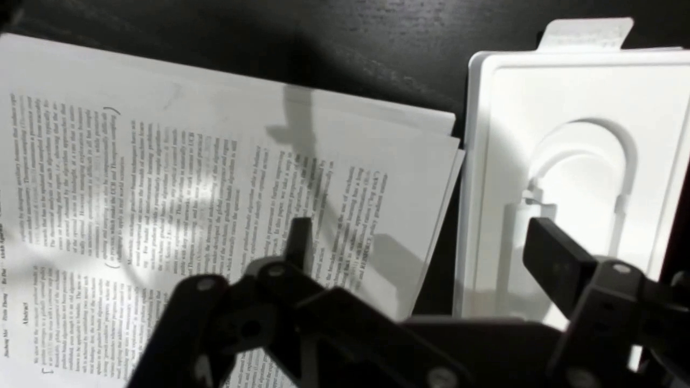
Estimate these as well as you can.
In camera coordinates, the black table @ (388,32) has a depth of 179 mm.
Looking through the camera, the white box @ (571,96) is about 177 mm away.
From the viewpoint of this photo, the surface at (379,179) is 197 mm away.
